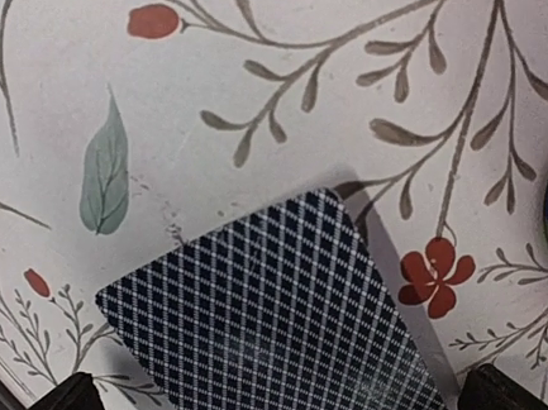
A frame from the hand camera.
**Question:** Depth reading at point (13, 127), in metres?
**Answer:** 0.085 m.

**Question:** Find the distance between point (180, 36) and the camera. [metres]
**Answer:** Close to 0.076 m.

**Question:** Give an estimate of the distance between point (271, 114) and point (347, 200). [metres]
**Answer:** Roughly 0.022 m.

**Question:** How far is point (414, 1) located from point (13, 132), in metres?
**Answer:** roughly 0.089 m

